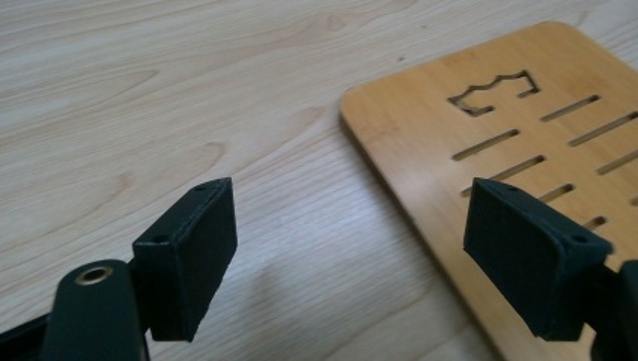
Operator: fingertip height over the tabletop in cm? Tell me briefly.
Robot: The tips are 2.0 centimetres up.
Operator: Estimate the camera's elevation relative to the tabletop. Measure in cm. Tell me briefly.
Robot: The camera is at 12.2 centimetres.
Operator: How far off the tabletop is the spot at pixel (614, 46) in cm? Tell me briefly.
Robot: It's 0.0 centimetres up.
